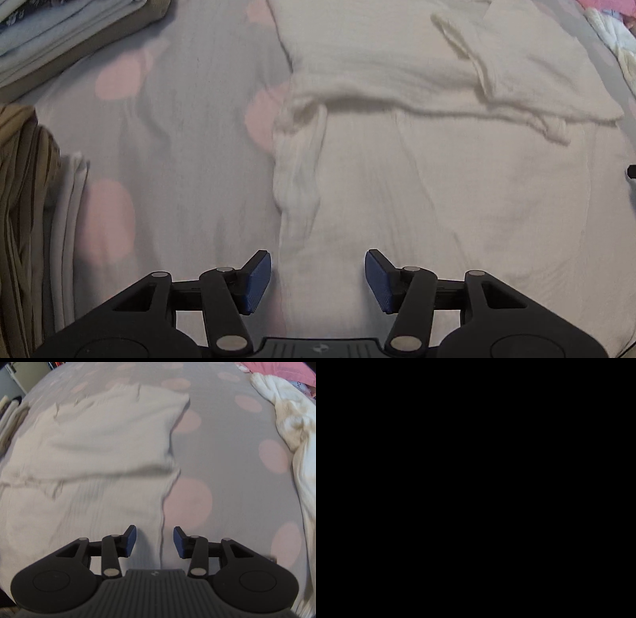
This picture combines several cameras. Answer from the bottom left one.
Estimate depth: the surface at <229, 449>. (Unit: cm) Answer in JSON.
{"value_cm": 20.4}
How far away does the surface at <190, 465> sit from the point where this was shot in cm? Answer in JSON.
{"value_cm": 20.3}
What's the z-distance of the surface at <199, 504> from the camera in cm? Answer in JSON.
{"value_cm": 18.3}
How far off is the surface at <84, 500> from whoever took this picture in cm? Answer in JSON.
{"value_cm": 20.5}
